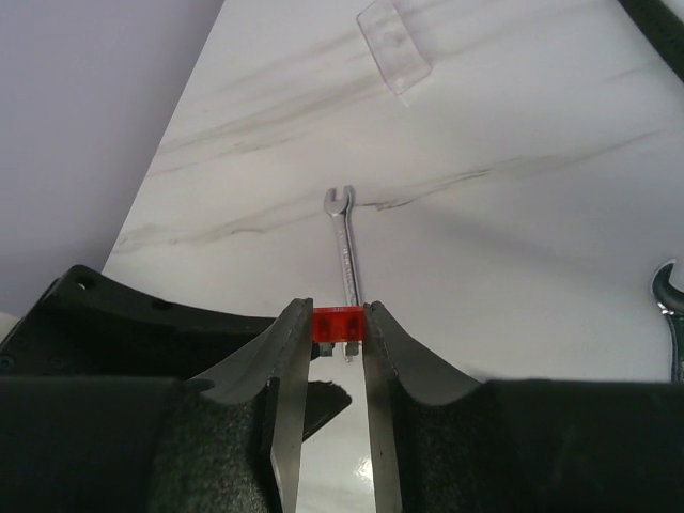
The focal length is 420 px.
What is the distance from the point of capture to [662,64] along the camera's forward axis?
265mm

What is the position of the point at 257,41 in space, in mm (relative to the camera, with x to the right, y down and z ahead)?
(-109, -269, 515)

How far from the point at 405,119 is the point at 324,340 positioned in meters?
0.28

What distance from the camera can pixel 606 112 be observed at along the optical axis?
0.908 ft

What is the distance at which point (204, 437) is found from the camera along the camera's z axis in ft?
0.15

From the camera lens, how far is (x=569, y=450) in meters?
0.03

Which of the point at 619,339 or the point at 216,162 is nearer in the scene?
the point at 619,339

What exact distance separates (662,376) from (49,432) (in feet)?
0.94

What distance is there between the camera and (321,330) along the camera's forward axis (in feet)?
0.46

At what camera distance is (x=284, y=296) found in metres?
0.39

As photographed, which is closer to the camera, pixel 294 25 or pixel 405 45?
pixel 405 45

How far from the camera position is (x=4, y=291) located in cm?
53.0

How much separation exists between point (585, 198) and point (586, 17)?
0.14 m

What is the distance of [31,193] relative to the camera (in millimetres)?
515

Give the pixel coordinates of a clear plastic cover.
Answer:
(393, 43)

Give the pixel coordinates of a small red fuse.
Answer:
(338, 324)

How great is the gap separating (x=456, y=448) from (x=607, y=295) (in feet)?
0.84

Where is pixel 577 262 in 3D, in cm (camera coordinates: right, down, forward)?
(14.8, 0.2, 26.6)

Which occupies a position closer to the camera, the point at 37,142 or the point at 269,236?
the point at 269,236
